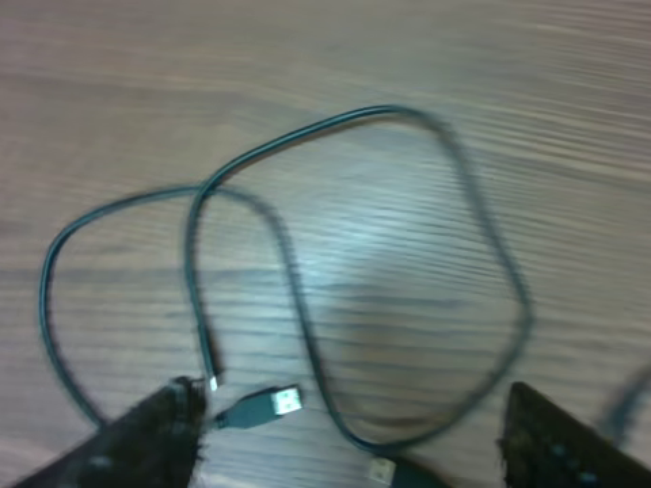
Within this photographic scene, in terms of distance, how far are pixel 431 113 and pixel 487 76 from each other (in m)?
0.041

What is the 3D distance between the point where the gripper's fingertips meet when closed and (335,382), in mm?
162

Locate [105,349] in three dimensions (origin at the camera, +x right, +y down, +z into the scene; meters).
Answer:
(-0.127, 0.061, 0.264)

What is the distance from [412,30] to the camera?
26.2 centimetres

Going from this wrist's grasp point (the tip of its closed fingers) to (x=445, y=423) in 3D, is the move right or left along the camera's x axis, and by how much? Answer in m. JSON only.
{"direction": "right", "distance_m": 0.060}

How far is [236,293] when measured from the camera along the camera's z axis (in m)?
0.260

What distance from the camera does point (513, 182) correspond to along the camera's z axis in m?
0.249

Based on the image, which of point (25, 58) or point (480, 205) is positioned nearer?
point (480, 205)

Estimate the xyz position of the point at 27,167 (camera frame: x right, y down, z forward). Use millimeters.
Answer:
(-178, -46, 277)

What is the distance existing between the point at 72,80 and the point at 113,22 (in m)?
0.044

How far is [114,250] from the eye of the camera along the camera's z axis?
0.268m

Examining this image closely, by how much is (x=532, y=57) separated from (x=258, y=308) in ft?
0.724

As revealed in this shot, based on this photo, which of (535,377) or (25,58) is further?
(25,58)

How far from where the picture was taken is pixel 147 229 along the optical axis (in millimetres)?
267

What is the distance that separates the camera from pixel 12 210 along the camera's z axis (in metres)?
0.276

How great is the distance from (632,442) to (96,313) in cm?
31.4

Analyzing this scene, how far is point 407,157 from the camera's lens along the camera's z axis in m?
0.256

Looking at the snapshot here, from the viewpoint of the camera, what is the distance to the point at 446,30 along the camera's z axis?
260 mm

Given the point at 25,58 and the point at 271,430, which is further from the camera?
the point at 25,58

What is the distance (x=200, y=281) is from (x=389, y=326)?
0.370ft

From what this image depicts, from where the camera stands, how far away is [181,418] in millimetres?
81

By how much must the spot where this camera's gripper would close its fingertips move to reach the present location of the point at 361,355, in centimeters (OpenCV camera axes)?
(1.4, 2.9, 15.5)

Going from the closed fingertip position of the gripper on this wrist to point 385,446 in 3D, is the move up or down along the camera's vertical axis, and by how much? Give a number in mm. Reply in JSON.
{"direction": "down", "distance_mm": 80}

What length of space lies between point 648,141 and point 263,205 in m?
0.230

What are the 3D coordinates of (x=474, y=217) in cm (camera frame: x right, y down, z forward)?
(8.6, -1.5, 25.0)
